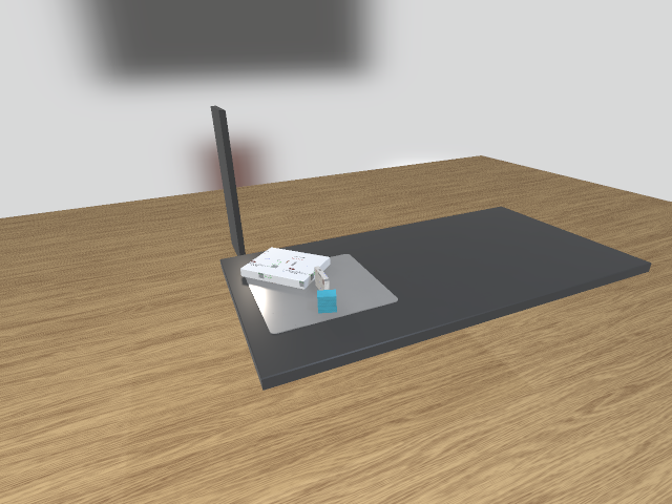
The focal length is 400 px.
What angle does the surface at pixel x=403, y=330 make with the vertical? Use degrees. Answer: approximately 89°
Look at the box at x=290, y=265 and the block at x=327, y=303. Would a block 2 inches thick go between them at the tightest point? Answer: yes
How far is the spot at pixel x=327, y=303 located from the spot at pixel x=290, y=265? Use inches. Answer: approximately 8 inches
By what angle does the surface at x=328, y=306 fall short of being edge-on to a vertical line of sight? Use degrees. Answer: approximately 0°
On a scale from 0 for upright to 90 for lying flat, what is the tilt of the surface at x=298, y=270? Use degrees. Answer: approximately 90°
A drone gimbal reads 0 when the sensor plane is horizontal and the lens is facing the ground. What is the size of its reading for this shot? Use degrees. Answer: approximately 65°
